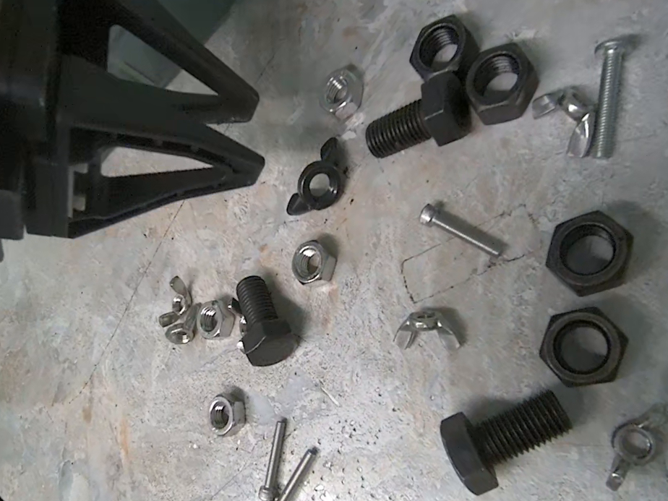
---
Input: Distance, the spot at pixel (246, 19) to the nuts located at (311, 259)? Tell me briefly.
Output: Around 5.8 inches.
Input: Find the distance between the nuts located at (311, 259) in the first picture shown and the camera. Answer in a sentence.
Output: The nuts located at (311, 259) in the first picture shown sits about 9.5 inches away.
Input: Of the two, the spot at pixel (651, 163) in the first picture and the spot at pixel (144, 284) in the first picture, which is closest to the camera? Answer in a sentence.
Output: The spot at pixel (651, 163) in the first picture is nearer.
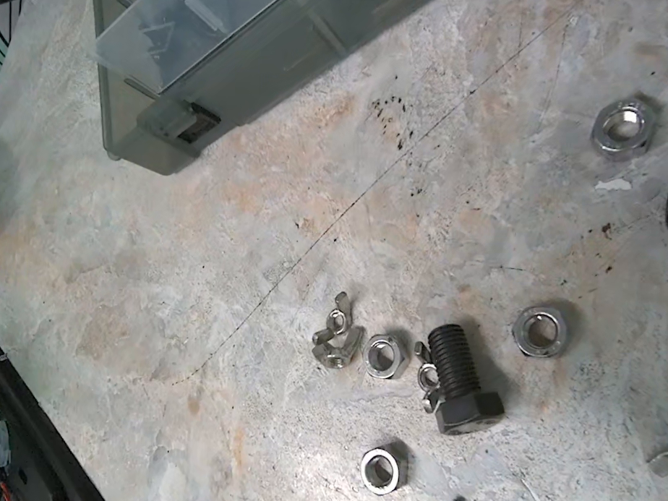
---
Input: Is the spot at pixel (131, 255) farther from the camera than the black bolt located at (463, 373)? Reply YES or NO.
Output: YES
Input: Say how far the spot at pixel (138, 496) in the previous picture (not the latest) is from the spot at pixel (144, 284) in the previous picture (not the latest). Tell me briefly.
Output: They're about 4.8 inches apart.
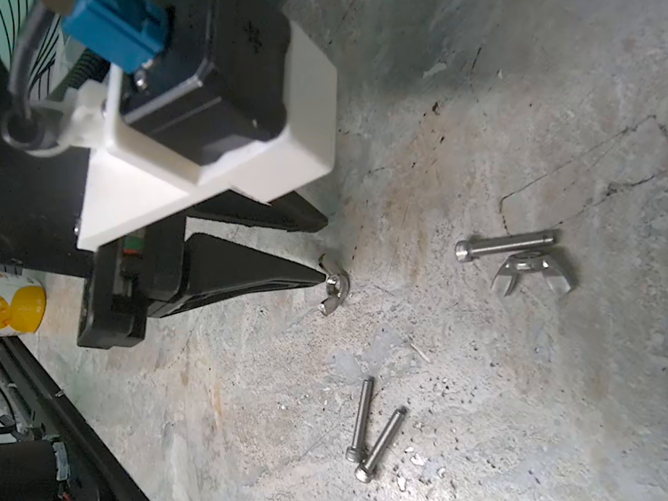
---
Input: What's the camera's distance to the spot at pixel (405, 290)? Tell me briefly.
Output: Roughly 8.7 inches from the viewpoint.
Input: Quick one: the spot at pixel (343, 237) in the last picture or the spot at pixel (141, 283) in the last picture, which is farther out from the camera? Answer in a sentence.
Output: The spot at pixel (343, 237) in the last picture is farther.
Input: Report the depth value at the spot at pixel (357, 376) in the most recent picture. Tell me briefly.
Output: Looks like 9.1 inches.
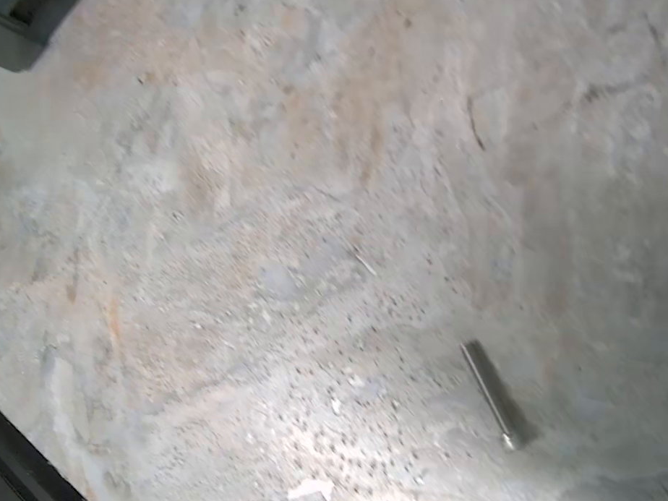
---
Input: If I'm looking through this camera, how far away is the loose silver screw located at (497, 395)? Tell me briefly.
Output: It's roughly 6.5 inches from the lens.
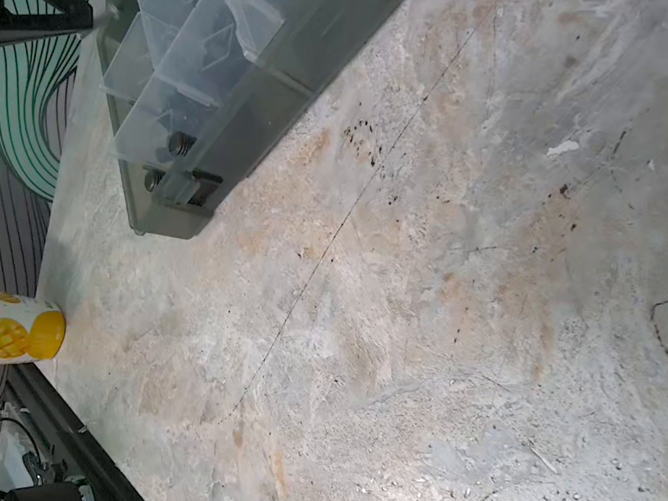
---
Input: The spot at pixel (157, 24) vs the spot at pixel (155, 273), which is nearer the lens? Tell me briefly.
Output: The nearer one is the spot at pixel (157, 24).
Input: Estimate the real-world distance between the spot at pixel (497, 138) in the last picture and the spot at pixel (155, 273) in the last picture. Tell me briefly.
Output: Best guess: 11.6 inches.
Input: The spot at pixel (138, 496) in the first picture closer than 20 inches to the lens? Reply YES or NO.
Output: YES
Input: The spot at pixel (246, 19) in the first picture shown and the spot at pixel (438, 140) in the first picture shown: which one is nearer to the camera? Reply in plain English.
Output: The spot at pixel (438, 140) in the first picture shown, it seems.
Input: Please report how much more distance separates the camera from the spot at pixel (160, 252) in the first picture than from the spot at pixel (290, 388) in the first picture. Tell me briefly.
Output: 2.7 inches more distance.
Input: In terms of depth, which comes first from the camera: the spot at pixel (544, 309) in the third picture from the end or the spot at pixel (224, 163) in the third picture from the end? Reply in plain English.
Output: Should be the spot at pixel (224, 163) in the third picture from the end.
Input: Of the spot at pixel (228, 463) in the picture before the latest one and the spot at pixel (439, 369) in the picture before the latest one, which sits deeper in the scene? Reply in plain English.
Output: Farther: the spot at pixel (228, 463) in the picture before the latest one
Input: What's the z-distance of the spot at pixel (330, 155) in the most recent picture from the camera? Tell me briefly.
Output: I'd say 11.7 inches.
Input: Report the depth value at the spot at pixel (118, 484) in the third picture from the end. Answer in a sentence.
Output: The spot at pixel (118, 484) in the third picture from the end sits about 14.4 inches away.
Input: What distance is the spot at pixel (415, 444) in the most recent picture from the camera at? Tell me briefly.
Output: It's about 8.9 inches away.
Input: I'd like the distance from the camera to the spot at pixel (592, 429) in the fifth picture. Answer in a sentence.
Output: The camera is 7.3 inches from the spot at pixel (592, 429) in the fifth picture.
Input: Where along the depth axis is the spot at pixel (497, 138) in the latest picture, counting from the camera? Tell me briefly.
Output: 9.1 inches.
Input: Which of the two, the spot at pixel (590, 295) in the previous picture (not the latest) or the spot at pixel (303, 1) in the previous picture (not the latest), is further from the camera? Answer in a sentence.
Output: The spot at pixel (303, 1) in the previous picture (not the latest) is deeper.
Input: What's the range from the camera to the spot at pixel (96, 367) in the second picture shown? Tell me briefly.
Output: 13.4 inches from the camera.
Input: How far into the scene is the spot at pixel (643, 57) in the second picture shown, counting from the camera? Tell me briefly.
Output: About 8.3 inches from the camera.
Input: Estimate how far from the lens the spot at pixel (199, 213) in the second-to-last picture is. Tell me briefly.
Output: Looks like 9.4 inches.
